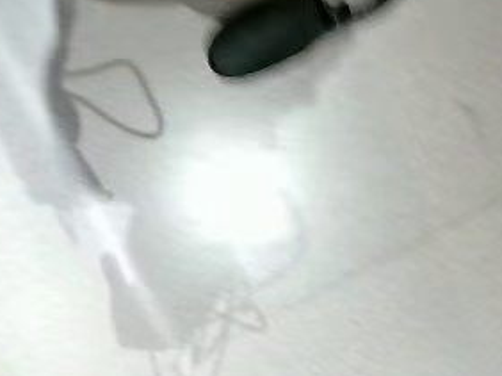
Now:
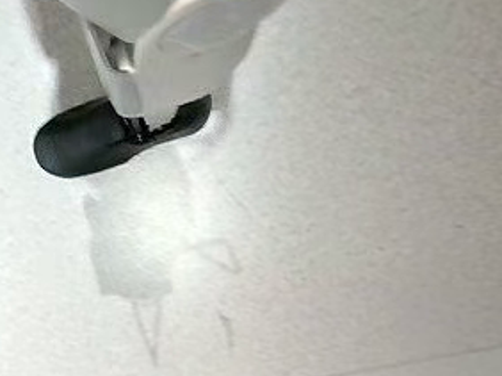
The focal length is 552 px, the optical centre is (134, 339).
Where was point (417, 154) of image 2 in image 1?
out of view
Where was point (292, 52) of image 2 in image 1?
out of view
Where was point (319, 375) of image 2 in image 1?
out of view
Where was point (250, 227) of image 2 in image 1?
out of view
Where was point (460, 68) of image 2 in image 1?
out of view
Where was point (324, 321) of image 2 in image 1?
out of view
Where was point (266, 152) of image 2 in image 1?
out of view
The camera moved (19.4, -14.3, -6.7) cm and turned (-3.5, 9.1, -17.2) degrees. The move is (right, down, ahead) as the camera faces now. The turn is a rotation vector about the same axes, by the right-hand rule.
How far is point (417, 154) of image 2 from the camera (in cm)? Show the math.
Same point in image 1: out of view, so can't triangulate
Depth by eye ≈ 63.4 cm
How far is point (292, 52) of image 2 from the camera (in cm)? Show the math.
Same point in image 1: out of view, so can't triangulate
Depth by eye ≈ 59.0 cm
